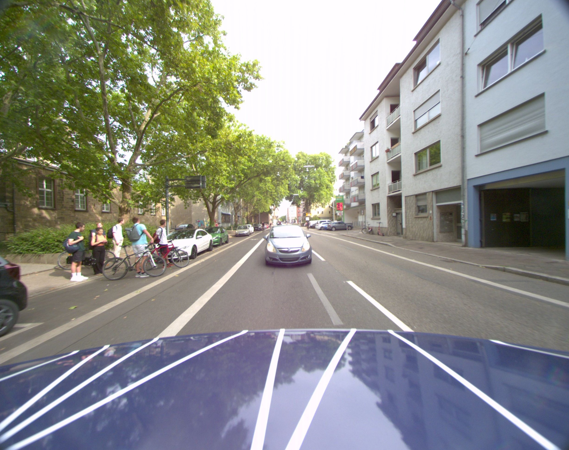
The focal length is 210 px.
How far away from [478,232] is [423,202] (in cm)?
406

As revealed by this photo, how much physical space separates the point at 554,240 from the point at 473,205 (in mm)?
4512

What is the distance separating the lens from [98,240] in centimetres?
713

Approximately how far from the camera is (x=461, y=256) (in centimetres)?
950

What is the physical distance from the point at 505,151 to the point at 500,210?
3.01m

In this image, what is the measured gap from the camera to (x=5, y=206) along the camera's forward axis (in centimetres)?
1782

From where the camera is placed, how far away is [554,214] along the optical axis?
10397 mm

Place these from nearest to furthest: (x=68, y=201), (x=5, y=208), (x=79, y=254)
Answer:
(x=79, y=254) → (x=5, y=208) → (x=68, y=201)

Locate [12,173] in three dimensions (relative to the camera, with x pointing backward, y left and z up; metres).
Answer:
(-15.67, 20.58, 3.86)

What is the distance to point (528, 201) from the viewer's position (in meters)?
9.93

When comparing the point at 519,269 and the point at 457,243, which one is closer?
the point at 519,269

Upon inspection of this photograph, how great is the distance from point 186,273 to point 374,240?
14355mm

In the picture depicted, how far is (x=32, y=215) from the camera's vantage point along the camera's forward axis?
1992 cm

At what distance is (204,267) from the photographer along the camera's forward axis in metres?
8.58

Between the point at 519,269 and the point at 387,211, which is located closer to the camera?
the point at 519,269

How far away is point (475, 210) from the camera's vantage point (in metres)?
10.1

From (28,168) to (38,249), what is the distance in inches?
755

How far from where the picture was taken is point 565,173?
6848mm

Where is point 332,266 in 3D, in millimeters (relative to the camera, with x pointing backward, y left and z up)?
(-7817, -1757, -1544)

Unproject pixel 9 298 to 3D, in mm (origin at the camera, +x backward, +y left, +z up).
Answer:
(-3286, 4338, -1158)

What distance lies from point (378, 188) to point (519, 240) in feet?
35.3

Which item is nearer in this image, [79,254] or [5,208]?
[79,254]

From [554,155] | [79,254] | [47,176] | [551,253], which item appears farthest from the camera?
[47,176]
